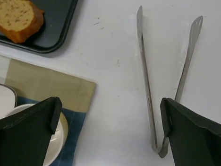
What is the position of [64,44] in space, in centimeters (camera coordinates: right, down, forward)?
(-8.4, -7.2, 34.3)

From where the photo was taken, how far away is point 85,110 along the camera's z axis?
323mm

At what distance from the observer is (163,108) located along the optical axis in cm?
15.5

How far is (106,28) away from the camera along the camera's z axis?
0.35 meters

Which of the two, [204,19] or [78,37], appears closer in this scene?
[78,37]

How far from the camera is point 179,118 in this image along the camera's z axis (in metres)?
0.11

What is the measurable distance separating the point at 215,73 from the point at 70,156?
31.7 cm

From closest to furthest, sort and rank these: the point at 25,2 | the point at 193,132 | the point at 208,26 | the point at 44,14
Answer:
the point at 193,132 → the point at 25,2 → the point at 44,14 → the point at 208,26

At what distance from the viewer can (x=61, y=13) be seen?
1.144 feet

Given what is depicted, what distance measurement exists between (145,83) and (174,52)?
87 millimetres

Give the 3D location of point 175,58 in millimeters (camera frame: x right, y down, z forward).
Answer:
(129, -49, 361)

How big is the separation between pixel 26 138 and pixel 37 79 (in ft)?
0.77

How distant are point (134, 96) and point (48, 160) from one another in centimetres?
18.2

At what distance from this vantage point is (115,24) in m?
0.36

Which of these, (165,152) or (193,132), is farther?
(165,152)

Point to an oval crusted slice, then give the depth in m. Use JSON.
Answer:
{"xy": [9, 11], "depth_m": 0.311}

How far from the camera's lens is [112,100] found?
0.34 m

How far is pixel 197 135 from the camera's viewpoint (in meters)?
0.09
